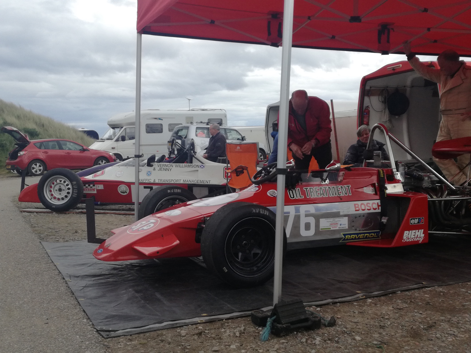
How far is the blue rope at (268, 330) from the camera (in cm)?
257.0
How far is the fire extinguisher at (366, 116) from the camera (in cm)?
733.6
